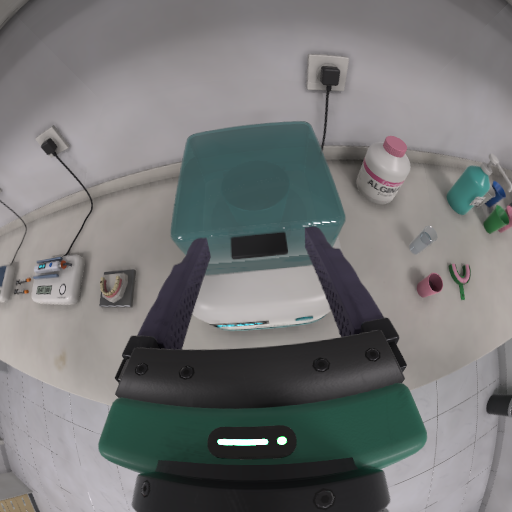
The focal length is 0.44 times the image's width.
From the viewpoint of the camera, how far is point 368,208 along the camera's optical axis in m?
0.494

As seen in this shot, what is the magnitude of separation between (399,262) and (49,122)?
913 millimetres

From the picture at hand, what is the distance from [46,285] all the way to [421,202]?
1091 millimetres

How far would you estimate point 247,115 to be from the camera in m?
0.439

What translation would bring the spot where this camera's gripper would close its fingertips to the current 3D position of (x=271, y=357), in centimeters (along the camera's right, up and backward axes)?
(0.4, -3.8, 11.0)

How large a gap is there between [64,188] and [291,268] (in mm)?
769

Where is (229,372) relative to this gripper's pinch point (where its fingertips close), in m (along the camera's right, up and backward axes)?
(-0.007, -0.042, 0.113)

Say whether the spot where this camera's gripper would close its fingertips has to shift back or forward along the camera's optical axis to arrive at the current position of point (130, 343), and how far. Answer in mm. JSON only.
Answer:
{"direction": "back", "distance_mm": 94}

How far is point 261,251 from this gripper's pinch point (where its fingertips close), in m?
0.027

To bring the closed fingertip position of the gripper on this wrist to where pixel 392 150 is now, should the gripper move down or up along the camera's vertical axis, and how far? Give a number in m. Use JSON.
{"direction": "up", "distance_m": 0.209}

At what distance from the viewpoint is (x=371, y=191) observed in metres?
0.469

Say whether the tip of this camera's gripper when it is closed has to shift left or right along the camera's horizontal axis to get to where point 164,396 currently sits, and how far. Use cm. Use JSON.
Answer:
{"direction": "left", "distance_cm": 2.5}

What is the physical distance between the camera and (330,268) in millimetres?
111

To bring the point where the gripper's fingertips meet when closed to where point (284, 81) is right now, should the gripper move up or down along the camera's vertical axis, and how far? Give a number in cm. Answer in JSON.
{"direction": "up", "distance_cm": 34.7}

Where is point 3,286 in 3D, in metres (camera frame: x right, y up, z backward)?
(-0.958, -0.116, -0.454)

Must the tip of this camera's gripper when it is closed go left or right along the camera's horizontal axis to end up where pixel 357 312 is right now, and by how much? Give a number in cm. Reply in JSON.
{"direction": "right", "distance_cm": 4.0}

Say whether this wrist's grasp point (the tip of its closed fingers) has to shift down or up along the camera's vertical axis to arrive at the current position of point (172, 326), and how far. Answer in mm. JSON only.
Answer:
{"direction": "down", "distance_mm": 41}

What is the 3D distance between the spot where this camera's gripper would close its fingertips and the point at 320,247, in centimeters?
5.3

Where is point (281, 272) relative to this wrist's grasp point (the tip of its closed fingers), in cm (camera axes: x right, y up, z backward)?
(3.2, -3.1, -11.5)

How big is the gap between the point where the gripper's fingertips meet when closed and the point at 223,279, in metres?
0.132
